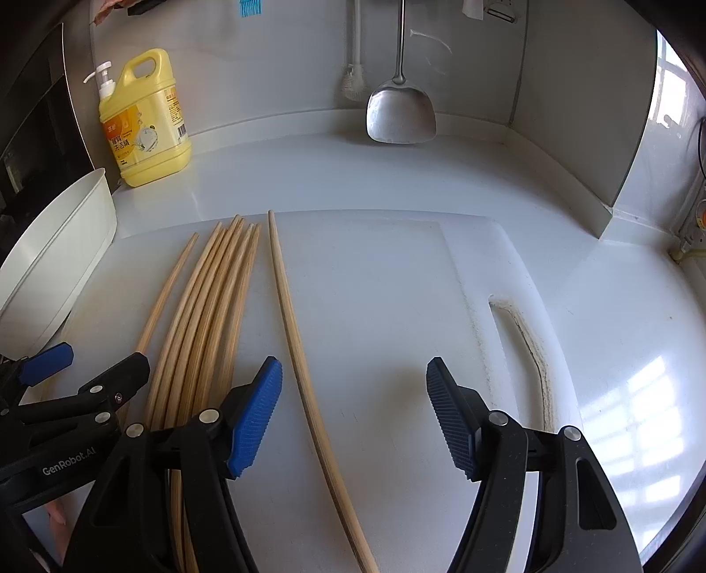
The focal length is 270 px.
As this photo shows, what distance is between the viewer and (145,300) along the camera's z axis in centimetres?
15.5

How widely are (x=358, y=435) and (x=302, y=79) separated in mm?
447

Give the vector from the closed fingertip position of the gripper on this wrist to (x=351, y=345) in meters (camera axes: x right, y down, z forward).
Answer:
(-0.003, -0.014, 0.006)

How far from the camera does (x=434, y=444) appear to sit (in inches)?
4.10

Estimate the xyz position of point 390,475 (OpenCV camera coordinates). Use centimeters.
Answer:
(1.5, 7.3, 9.7)

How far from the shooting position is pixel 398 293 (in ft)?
0.510

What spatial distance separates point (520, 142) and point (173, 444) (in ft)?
1.742

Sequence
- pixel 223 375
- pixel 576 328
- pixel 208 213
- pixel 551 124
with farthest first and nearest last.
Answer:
pixel 551 124 → pixel 208 213 → pixel 576 328 → pixel 223 375

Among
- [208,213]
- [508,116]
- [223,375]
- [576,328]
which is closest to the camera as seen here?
[223,375]

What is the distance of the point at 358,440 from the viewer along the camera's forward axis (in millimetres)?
107

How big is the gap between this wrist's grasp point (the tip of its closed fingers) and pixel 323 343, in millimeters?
24

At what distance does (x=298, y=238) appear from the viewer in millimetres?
187

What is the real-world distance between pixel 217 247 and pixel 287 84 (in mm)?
321

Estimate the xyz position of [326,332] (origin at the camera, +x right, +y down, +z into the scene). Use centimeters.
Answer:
(-1.5, 1.6, 14.0)

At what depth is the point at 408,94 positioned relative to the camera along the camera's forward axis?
0.895ft

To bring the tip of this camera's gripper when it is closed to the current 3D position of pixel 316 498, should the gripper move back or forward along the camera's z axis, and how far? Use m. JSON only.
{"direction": "back", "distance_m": 0.039}

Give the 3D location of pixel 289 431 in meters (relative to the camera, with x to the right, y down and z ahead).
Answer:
(-0.029, 0.058, 0.108)

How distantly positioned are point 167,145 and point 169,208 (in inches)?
5.62

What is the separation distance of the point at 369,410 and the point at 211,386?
0.255 feet

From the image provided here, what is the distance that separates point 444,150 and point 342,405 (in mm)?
356

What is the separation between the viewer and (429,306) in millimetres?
150

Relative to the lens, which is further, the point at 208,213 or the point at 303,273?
the point at 208,213

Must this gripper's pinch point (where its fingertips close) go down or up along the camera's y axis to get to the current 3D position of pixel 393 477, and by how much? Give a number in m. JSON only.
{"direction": "down", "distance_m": 0.038}

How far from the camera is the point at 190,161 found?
13.61 inches

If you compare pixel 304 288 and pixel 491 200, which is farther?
pixel 491 200

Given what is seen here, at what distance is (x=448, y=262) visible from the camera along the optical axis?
0.562 feet

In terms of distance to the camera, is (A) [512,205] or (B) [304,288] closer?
(B) [304,288]
